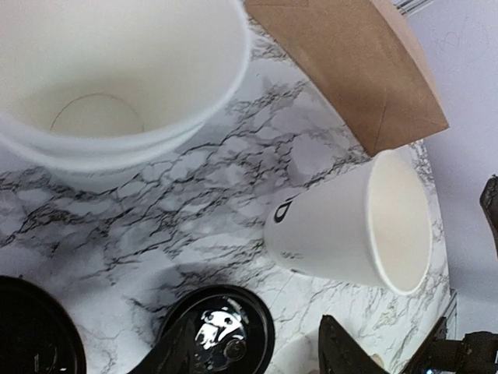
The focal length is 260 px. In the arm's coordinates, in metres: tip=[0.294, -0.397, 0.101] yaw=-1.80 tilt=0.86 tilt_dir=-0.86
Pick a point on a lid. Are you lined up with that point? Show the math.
Lid: pixel (232, 319)
Going straight down, the gripper lands at: (191, 300)
Error right in the picture ~ 0.035 m
Error up in the picture ~ -0.019 m
Picture right, in the arm's axes = (cos(yaw), sin(yaw)) = (cos(-1.80), sin(-1.80)) = (-0.227, -0.974)
Picture up, in the arm's axes = (-sin(yaw), cos(yaw)) = (0.974, -0.227)
Move = error right * picture right + error up * picture up = 0.035 * (-0.227, -0.974) + (-0.019) * (0.974, -0.227) = (-0.026, -0.030) m
Target = tip + move = (0.294, -0.397) + (-0.026, -0.030) = (0.268, -0.427) m
Length of the move = sqrt((-0.026)**2 + (-0.030)**2) = 0.040 m
Lined up (within 0.02 m)? 0.040 >= 0.02, so no
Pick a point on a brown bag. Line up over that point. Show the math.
Brown bag: pixel (356, 48)
Going straight down, the gripper lands at: (191, 300)
Error right in the picture ~ 0.147 m
Error up in the picture ~ 0.232 m
Picture right, in the arm's axes = (cos(yaw), sin(yaw)) = (cos(-1.80), sin(-1.80)) = (-0.227, -0.974)
Picture up, in the arm's axes = (-sin(yaw), cos(yaw)) = (0.974, -0.227)
Move = error right * picture right + error up * picture up = 0.147 * (-0.227, -0.974) + 0.232 * (0.974, -0.227) = (0.193, -0.196) m
Target = tip + move = (0.294, -0.397) + (0.193, -0.196) = (0.487, -0.593) m
Length of the move = sqrt(0.193**2 + (-0.196)**2) = 0.275 m
Lined up to begin with (within 0.02 m)? 0.275 >= 0.02, so no
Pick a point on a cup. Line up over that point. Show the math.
Cup: pixel (359, 229)
Going straight down, the gripper lands at: (191, 300)
Error right in the picture ~ 0.054 m
Error up in the picture ~ 0.040 m
Picture right, in the arm's axes = (cos(yaw), sin(yaw)) = (cos(-1.80), sin(-1.80)) = (-0.227, -0.974)
Picture up, in the arm's axes = (-sin(yaw), cos(yaw)) = (0.974, -0.227)
Move = error right * picture right + error up * picture up = 0.054 * (-0.227, -0.974) + 0.040 * (0.974, -0.227) = (0.027, -0.062) m
Target = tip + move = (0.294, -0.397) + (0.027, -0.062) = (0.321, -0.459) m
Length of the move = sqrt(0.027**2 + (-0.062)**2) = 0.068 m
Lined up to begin with (within 0.02 m)? 0.068 >= 0.02, so no
